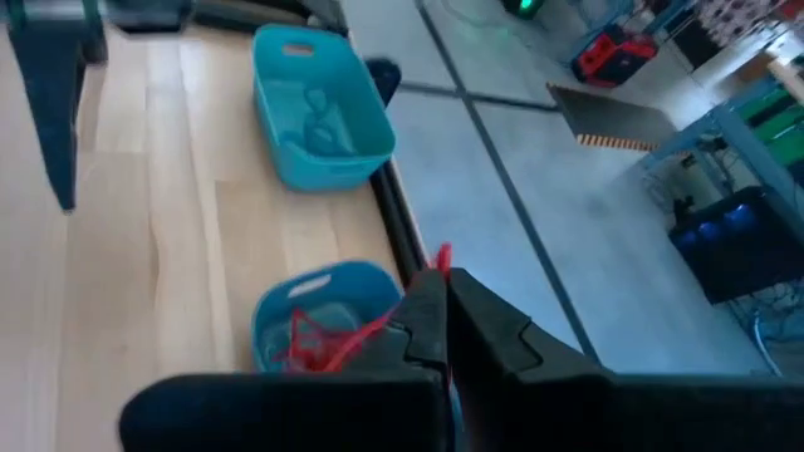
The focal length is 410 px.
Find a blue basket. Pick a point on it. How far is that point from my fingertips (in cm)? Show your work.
Where the fingertips would meet: pixel (440, 296), depth ≈ 10.9 cm
Blue basket: pixel (319, 102), depth ≈ 43.0 cm
Forward = object depth − fingertip depth = 43.0 − 10.9 = 32.1 cm
Right of the fingertips ≈ -9.6 cm
Down from the fingertips ≈ -14.9 cm
Straight-line distance = √(forward² + right² + down²) = √(32.1² + (-9.6)² + (-14.9)²) = 36.7 cm
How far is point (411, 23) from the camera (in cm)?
224.9
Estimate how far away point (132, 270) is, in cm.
27.8
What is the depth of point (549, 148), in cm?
221.2
